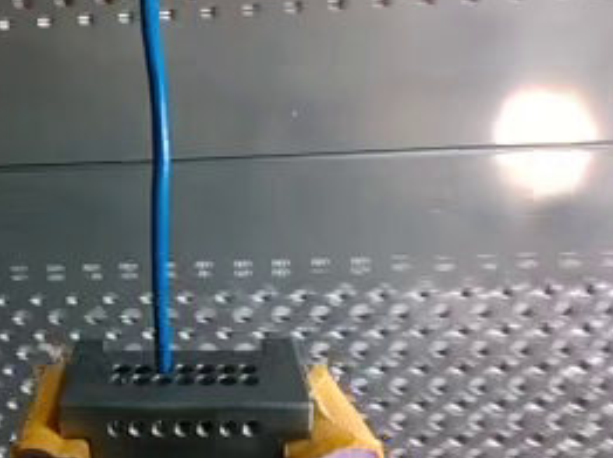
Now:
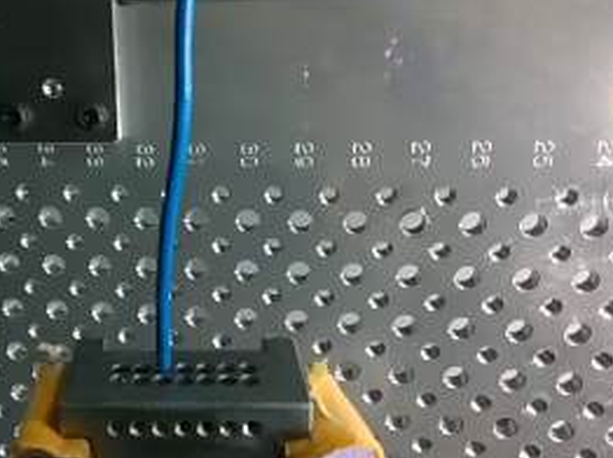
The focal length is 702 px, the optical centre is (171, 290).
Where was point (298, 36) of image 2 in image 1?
[3, 194]
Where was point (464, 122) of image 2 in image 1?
[116, 248]
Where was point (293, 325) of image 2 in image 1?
[29, 389]
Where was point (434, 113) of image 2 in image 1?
[97, 242]
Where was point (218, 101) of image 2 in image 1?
out of view
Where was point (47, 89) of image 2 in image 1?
out of view
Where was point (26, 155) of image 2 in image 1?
out of view
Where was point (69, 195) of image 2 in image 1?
out of view
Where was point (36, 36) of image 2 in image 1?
out of view
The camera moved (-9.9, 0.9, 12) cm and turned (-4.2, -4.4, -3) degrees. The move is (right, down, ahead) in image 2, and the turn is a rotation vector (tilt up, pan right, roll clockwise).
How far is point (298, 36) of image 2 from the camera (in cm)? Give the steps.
Match in image 1: (3, 194)
Lens distortion: small
With the camera's turn undone = (3, 194) rotated by (4.2, 4.4, 3) degrees = (64, 136)
Parallax in x = 64 - 298 = -234 px
Pixels from centre = 64 - 171 = -107 px
Depth = (focal length * move right - pixels from centre * move ahead) / parallax = (702 * (-9.9) - (-107) * 12) / (-234) = (-6949.8 - (-1284)) / (-234) = -5665.8 / (-234) = 24.2 cm
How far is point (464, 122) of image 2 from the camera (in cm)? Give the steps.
Match in image 1: (116, 248)
Lens distortion: small
With the camera's turn undone = (116, 248) rotated by (4.2, 4.4, 3) degrees = (173, 195)
Parallax in x = 173 - 464 = -291 px
Pixels from centre = 173 - 171 = 2 px
Depth = (focal length * move right - pixels from centre * move ahead) / parallax = (702 * (-9.9) - 2 * 12) / (-291) = (-6949.8 - 24) / (-291) = -6973.8 / (-291) = 24.0 cm
